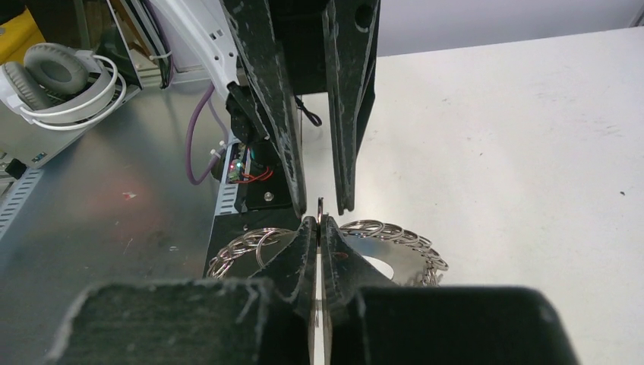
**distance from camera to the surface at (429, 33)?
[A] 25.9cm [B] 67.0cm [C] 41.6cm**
B

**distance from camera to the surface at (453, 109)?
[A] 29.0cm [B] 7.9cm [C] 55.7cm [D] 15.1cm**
C

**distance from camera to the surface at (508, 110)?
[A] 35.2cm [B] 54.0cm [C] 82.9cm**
B

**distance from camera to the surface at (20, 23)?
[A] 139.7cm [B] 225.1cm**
B

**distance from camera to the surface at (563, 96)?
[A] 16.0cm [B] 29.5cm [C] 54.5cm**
C

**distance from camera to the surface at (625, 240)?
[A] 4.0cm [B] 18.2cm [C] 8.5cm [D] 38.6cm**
D

